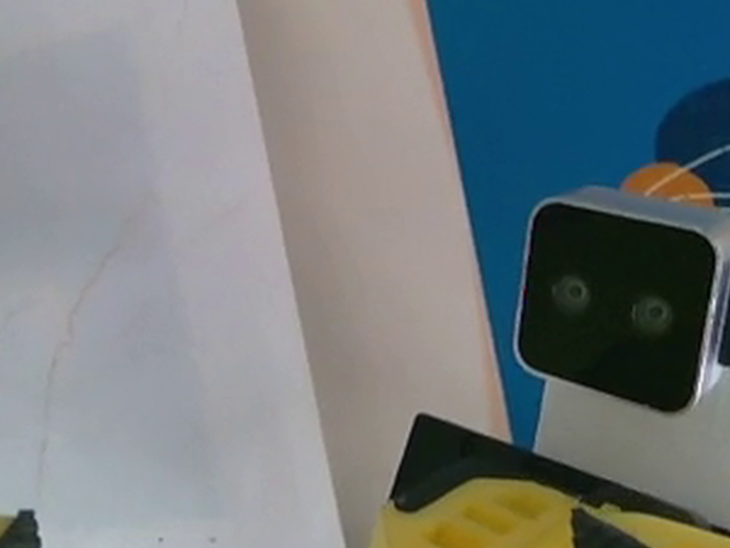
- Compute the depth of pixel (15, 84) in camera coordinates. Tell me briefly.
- The camera sees pixel (15, 84) at a depth of 0.421 metres.
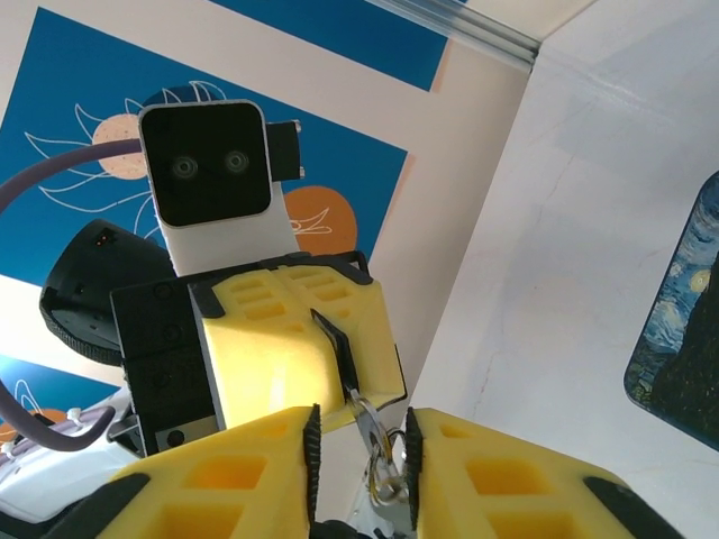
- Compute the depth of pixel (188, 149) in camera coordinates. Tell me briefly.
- The camera sees pixel (188, 149) at a depth of 0.155 metres.
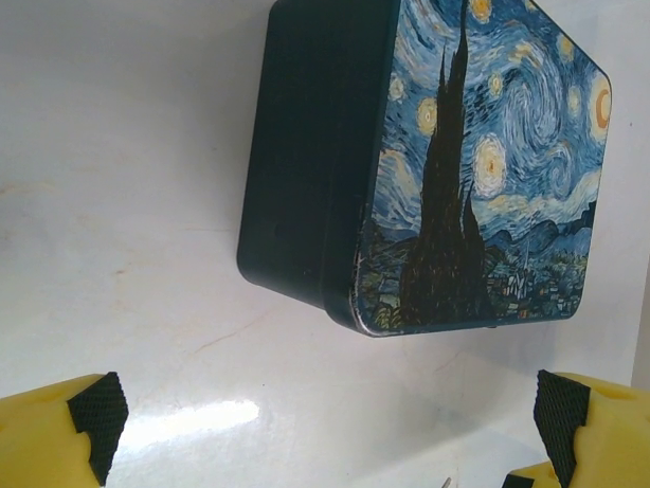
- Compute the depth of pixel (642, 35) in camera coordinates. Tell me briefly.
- The camera sees pixel (642, 35) at a depth of 0.462 metres.
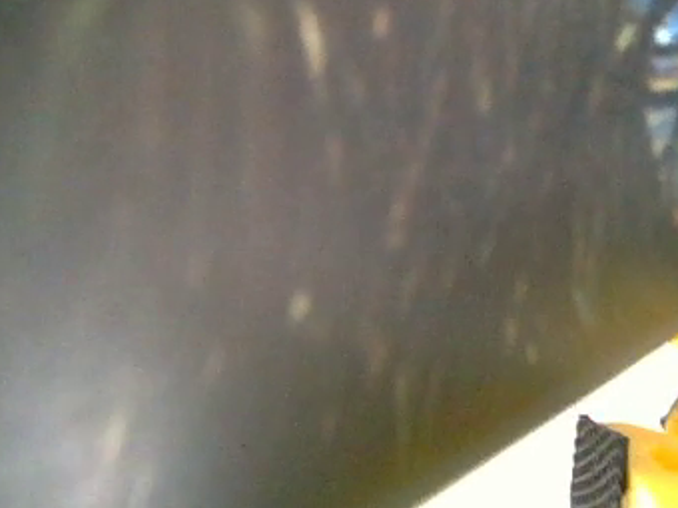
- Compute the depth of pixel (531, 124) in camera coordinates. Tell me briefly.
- The camera sees pixel (531, 124) at a depth of 0.071 metres.
